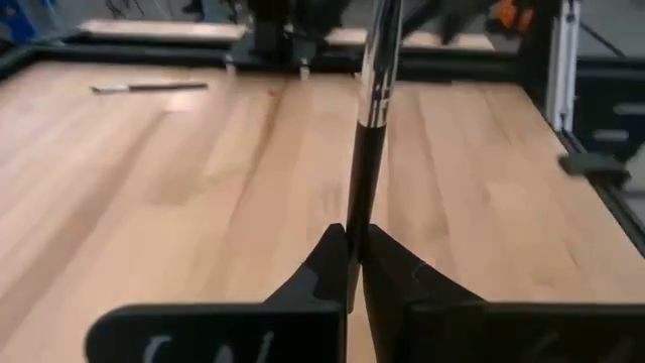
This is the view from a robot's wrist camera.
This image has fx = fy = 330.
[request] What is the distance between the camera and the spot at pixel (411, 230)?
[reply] Somewhere near 27.2 cm.
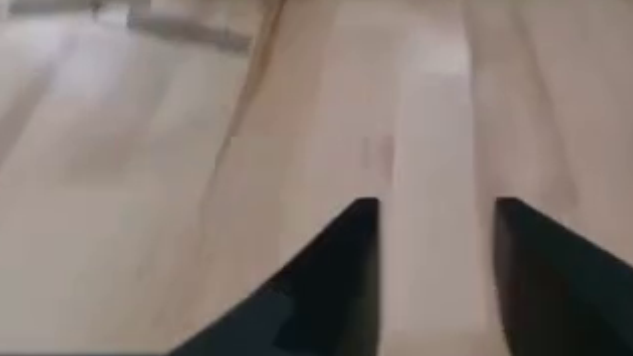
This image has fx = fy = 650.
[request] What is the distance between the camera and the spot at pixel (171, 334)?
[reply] Somewhere near 26.7 cm.
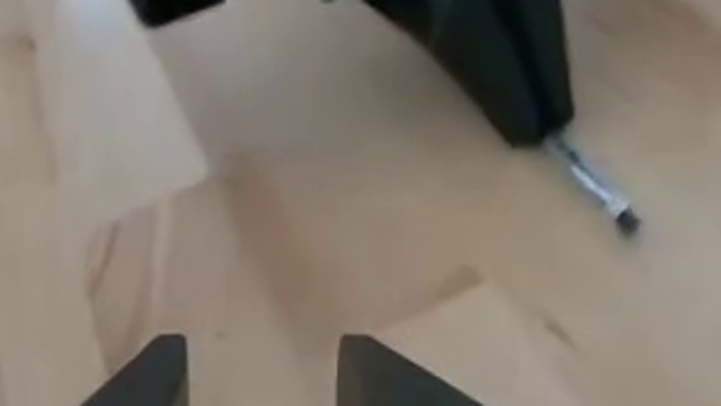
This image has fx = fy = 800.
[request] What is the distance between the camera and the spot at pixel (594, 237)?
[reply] Somewhere near 19.8 cm.
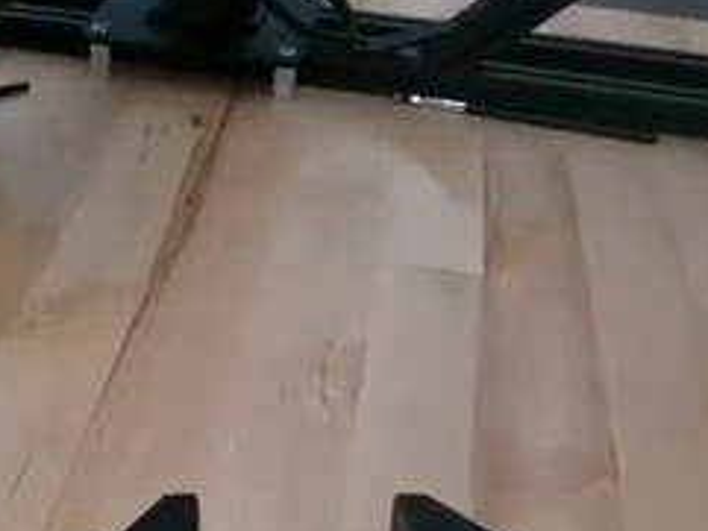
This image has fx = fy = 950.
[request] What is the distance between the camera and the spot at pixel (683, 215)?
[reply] Somewhere near 49.2 cm.
